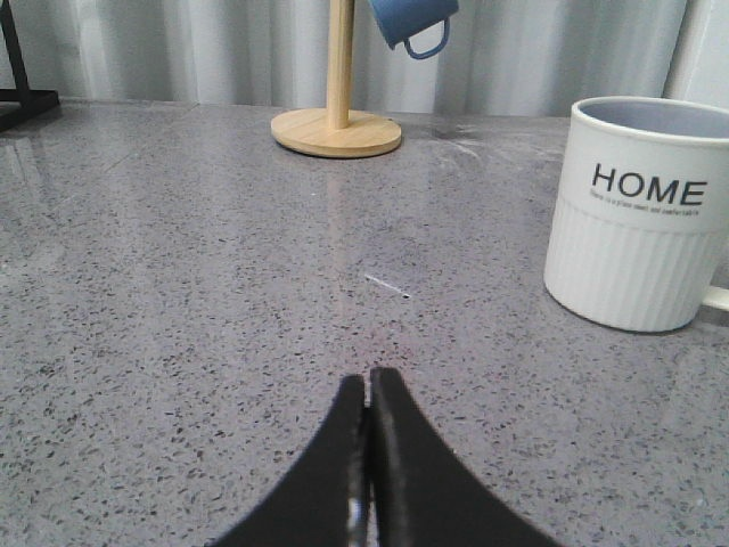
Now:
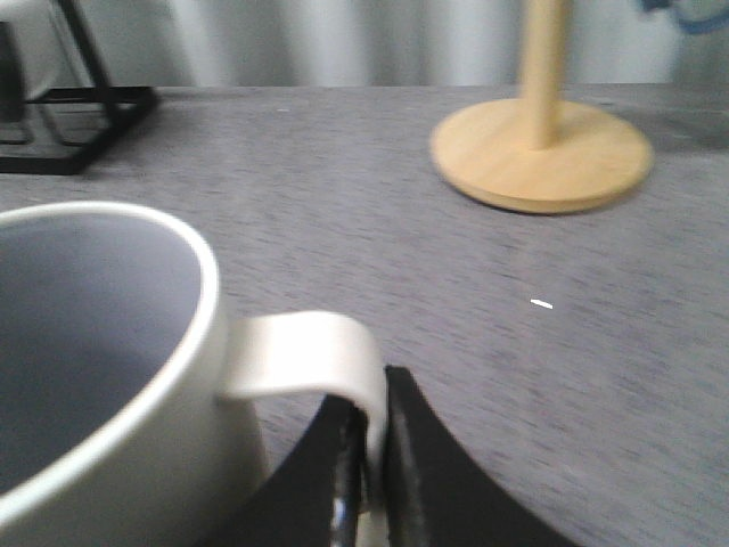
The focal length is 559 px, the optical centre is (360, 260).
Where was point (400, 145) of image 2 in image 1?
[249, 130]
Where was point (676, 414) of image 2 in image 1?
[383, 218]
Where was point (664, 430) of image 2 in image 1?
[376, 222]
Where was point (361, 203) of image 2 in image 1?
[219, 152]
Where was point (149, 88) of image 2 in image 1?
[55, 92]
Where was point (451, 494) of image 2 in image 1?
on the gripper
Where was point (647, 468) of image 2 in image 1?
[363, 232]
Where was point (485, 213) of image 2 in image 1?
[301, 157]
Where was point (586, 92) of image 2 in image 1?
[377, 114]
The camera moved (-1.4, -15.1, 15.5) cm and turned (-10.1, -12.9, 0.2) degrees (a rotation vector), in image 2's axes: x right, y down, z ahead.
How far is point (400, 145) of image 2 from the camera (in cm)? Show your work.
Same point in image 1: (249, 130)
Lens distortion: small
Without the rotation = (249, 130) rotated by (10.1, 12.9, -0.2) degrees = (373, 24)
Parallax in y = 24 - 145 = -121 px
Pixels from centre = 24 - 260 = -236 px
Depth = (focal length * move down - pixels from centre * move ahead) / parallax = (559 * (-15.1) - (-236) * 15.5) / (-121) = (-8440.9 - (-3658)) / (-121) = -4782.9 / (-121) = 39.5 cm
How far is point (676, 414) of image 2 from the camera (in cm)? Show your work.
Same point in image 1: (383, 218)
Lens distortion: small
Without the rotation = (383, 218) rotated by (10.1, 12.9, -0.2) degrees = (515, 112)
Parallax in y = 112 - 414 = -302 px
Pixels from centre = 112 - 260 = -148 px
Depth = (focal length * move down - pixels from centre * move ahead) / parallax = (559 * (-15.1) - (-148) * 15.5) / (-302) = (-8440.9 - (-2294)) / (-302) = -6146.9 / (-302) = 20.4 cm
